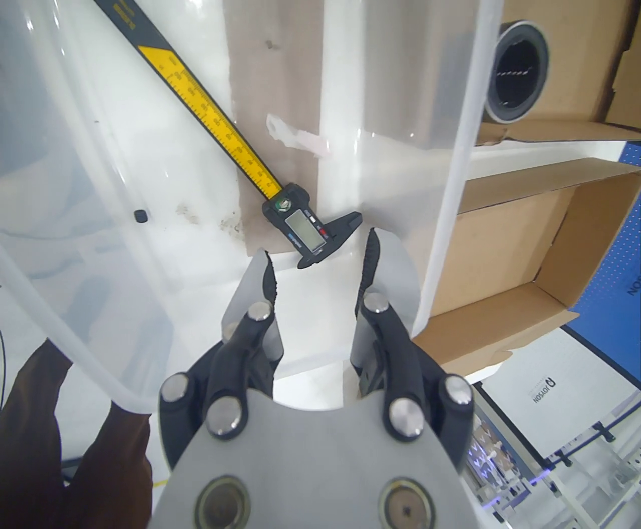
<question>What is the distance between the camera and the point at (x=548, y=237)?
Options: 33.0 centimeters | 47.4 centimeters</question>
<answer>33.0 centimeters</answer>
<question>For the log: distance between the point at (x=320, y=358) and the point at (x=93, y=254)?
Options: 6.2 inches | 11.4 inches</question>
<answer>6.2 inches</answer>
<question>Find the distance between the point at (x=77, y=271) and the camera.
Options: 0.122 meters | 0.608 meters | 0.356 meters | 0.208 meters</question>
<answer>0.122 meters</answer>
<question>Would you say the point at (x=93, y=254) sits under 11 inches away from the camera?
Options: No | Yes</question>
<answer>Yes</answer>
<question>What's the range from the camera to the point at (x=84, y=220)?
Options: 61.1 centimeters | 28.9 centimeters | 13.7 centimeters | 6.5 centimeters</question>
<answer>13.7 centimeters</answer>
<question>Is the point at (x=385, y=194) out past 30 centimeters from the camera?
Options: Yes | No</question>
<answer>No</answer>
